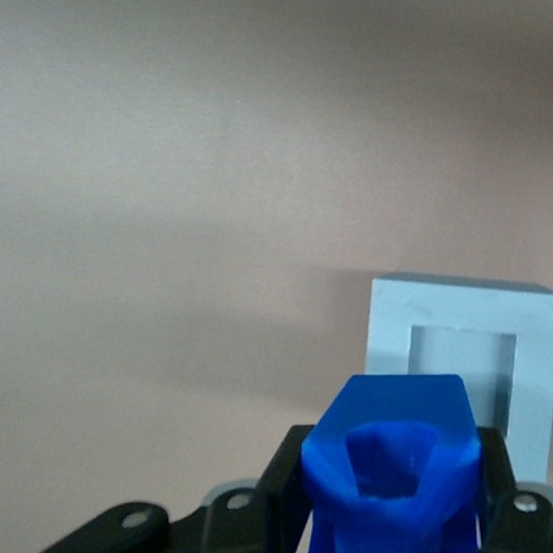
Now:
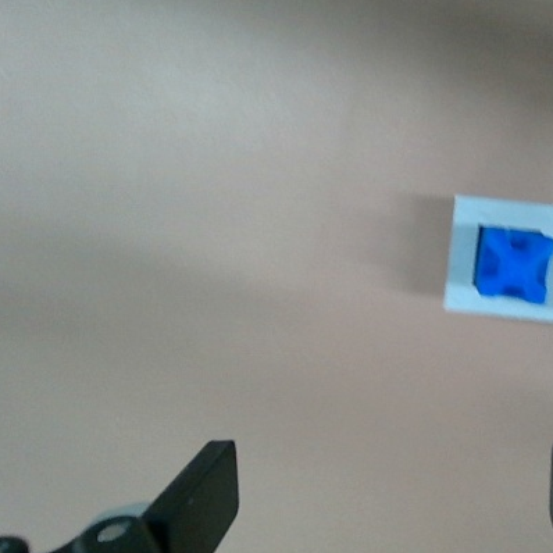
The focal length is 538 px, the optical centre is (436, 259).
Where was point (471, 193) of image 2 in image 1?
[400, 275]
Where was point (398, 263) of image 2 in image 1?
[293, 380]
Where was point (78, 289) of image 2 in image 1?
out of view
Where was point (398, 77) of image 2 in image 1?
[284, 104]
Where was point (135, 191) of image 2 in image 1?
out of view
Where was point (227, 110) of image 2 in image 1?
[33, 161]
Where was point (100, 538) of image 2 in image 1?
on the gripper
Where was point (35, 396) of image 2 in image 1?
out of view
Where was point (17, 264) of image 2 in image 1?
out of view
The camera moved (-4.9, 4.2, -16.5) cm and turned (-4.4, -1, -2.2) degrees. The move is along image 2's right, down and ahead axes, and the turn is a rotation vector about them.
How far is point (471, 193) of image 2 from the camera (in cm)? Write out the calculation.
Same point in image 1: (400, 275)
Lens distortion: small
With the camera's turn undone = (400, 275) rotated by (4.4, 1, 2.2) degrees = (410, 232)
Shift in x = 410 - 471 = -61 px
Pixels from centre = 410 - 436 = -26 px
Depth = (focal length * move right - pixels from centre * move ahead) / shift = (538 * (-4.9) - (-26) * (-16.5)) / (-61) = (-2636.2 - 429) / (-61) = -3065.2 / (-61) = 50.2 cm
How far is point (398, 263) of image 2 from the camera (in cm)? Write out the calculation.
Same point in image 1: (293, 380)
Lens distortion: small
With the camera's turn undone = (293, 380) rotated by (4.4, 1, 2.2) degrees = (301, 332)
Shift in x = 301 - 398 = -97 px
Pixels from centre = 301 - 436 = -135 px
Depth = (focal length * move right - pixels from centre * move ahead) / shift = (538 * (-4.9) - (-135) * (-16.5)) / (-97) = (-2636.2 - 2227.5) / (-97) = -4863.7 / (-97) = 50.1 cm
